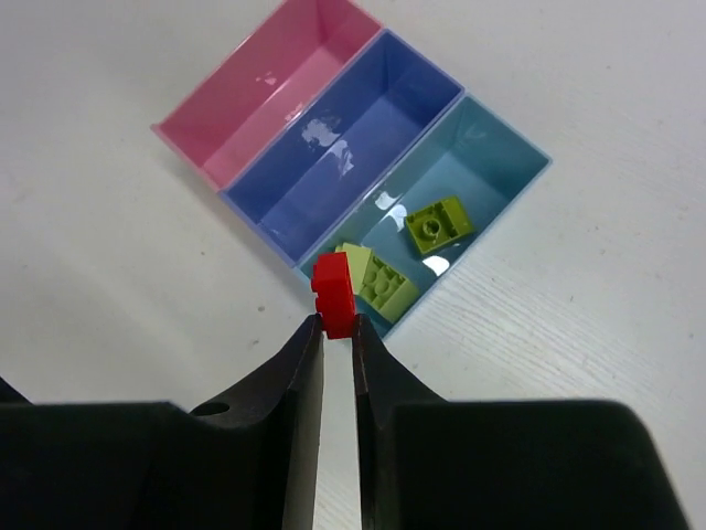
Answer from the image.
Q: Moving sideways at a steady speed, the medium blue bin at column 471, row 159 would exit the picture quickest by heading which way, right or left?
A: right
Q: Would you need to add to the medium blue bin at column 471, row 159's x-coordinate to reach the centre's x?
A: no
